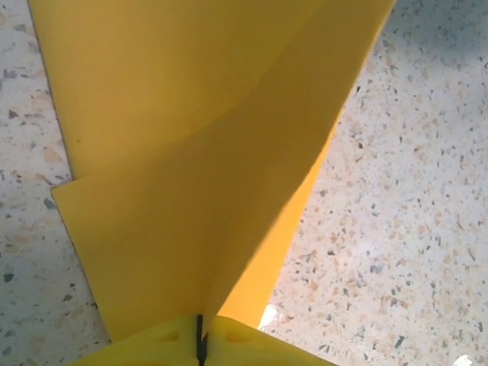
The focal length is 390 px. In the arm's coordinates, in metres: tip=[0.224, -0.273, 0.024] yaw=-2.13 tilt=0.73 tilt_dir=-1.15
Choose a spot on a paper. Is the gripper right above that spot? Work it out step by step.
Paper: at (202, 70)
Going straight down, the gripper lands at: (179, 324)
Gap right in the picture ≈ 0.004 m
Gap up in the picture ≈ 0.070 m
Picture right, in the arm's axes = (cos(yaw), sin(yaw)) = (cos(-2.13), sin(-2.13)) = (-0.531, -0.848)
Picture up, in the arm's axes = (-sin(yaw), cos(yaw)) = (0.848, -0.531)
Move = gap right × picture right + gap up × picture up = 0.004 × (-0.531, -0.848) + 0.070 × (0.848, -0.531) = (0.057, -0.041) m
New position = tip + move = (0.224, -0.273) + (0.057, -0.041) = (0.281, -0.314) m
Length of the move = √(0.057² + (-0.041)²) = 0.070 m
Lined up (within 0.02 m)? 0.070 ≥ 0.02, so no
